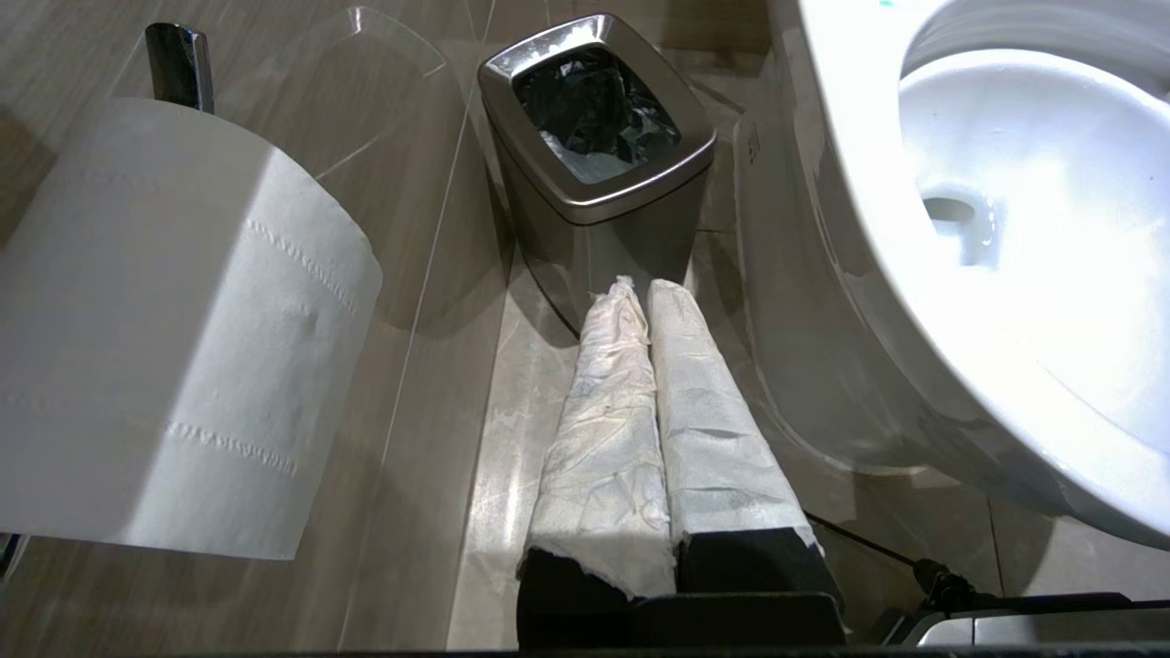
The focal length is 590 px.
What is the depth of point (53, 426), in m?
0.113
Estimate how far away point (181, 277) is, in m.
0.130
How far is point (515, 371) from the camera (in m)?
0.748
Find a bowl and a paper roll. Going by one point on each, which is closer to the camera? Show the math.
Bowl: at (858, 182), depth ≈ 37.1 cm
Paper roll: at (164, 329), depth ≈ 12.6 cm
Depths: 12.6 < 37.1
Closer: paper roll
